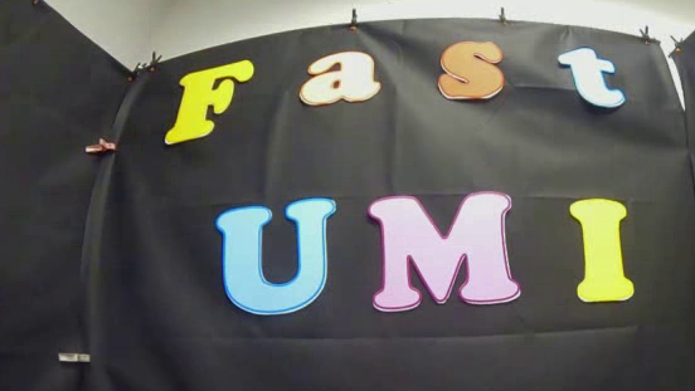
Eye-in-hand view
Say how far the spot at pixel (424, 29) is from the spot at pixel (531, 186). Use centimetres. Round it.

The distance is about 70 centimetres.

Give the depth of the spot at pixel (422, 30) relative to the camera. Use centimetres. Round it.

121 centimetres or so.

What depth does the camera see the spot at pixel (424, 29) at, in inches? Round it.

About 48 inches.

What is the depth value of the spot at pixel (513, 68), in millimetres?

Roughly 1096 millimetres.

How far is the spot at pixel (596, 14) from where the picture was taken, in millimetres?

Somewhere near 1166 millimetres.

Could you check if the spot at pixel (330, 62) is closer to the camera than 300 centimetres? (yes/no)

yes

